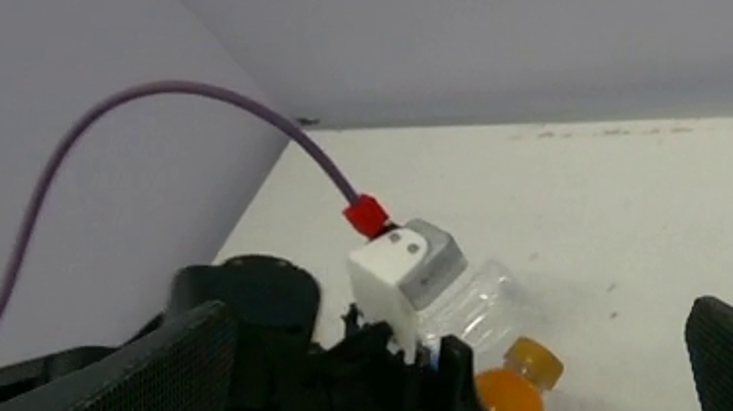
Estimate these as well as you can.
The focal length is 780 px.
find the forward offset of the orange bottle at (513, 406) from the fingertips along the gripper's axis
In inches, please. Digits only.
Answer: 5.7
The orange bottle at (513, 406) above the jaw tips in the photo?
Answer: no
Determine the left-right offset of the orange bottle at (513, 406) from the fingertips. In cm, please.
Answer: 3.1 to the right
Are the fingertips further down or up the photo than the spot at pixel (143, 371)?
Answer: up
